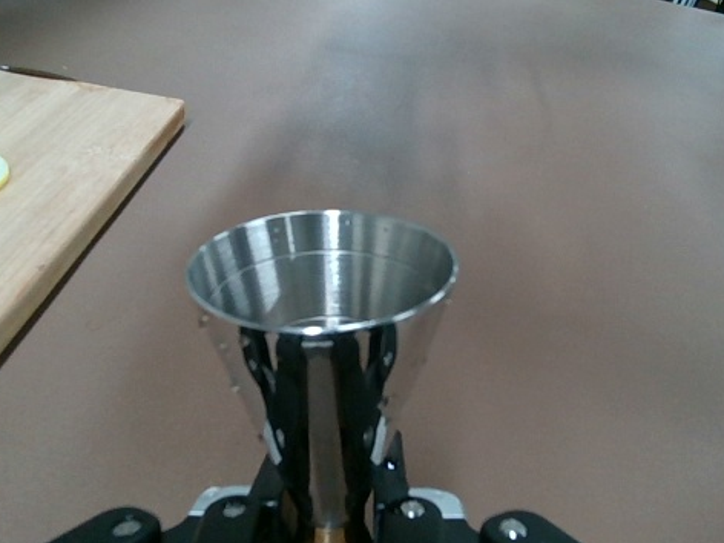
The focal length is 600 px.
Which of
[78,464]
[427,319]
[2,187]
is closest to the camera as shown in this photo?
[427,319]

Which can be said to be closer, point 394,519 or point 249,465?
point 394,519

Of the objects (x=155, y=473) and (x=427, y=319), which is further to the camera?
(x=155, y=473)

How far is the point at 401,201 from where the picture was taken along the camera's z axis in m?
0.413

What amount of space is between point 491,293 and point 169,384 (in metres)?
0.186

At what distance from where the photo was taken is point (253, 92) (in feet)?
1.697

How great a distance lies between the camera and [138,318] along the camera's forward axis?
0.290 meters

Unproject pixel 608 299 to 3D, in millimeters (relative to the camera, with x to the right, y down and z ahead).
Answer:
(152, 17, 363)

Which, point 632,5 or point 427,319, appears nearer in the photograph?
point 427,319

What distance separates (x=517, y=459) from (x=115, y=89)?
1.226 ft

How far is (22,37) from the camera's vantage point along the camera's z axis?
52.9 centimetres

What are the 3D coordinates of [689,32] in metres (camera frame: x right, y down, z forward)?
(0.594, -0.432, 1.034)

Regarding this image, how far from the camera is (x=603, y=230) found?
0.428 m

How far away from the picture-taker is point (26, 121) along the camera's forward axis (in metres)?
0.380

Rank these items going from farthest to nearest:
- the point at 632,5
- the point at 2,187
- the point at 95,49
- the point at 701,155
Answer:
the point at 632,5
the point at 701,155
the point at 95,49
the point at 2,187

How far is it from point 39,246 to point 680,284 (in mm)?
382

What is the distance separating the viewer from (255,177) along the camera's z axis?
1.335 ft

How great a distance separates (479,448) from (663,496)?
0.082m

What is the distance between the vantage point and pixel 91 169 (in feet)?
1.147

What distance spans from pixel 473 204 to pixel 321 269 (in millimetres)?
302

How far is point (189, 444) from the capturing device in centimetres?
24.3

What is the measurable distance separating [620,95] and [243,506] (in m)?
0.696

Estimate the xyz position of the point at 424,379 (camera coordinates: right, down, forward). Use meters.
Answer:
(0.030, 0.052, 0.288)
